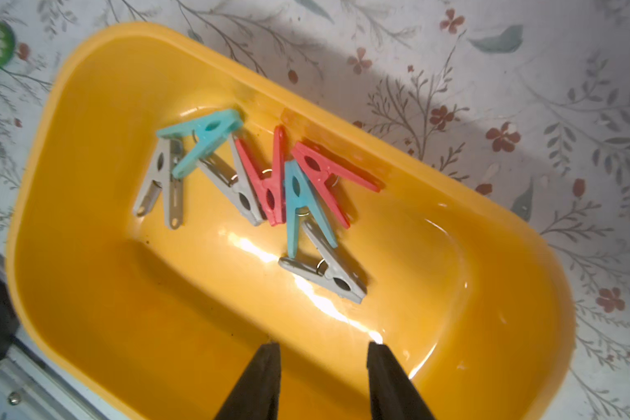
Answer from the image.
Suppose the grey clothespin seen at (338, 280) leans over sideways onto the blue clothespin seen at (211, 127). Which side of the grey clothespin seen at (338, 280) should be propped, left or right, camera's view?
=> left
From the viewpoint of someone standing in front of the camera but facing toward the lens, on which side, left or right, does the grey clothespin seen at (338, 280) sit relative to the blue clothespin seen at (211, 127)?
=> left
